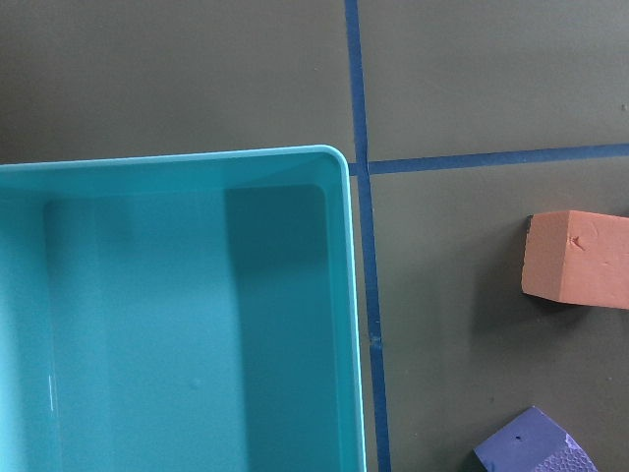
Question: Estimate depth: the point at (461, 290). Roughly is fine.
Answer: Somewhere near 36 cm.

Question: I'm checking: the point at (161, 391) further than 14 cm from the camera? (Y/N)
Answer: Y

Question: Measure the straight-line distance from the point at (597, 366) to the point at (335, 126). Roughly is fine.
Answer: I get 28 cm.

